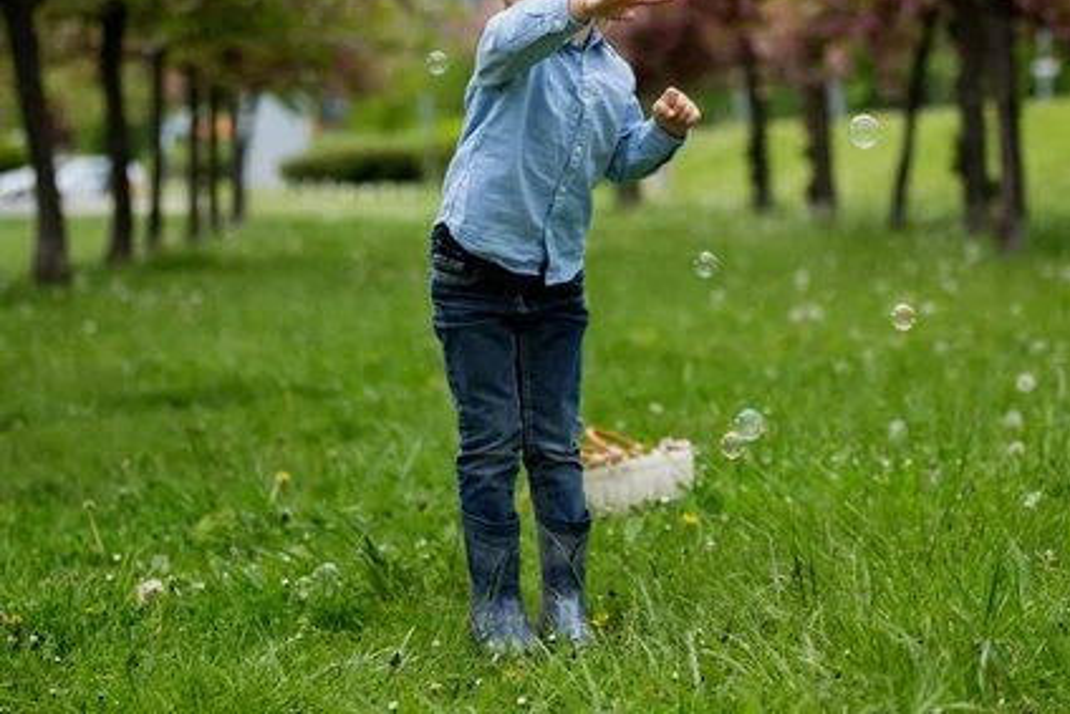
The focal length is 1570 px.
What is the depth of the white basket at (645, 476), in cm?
507.4
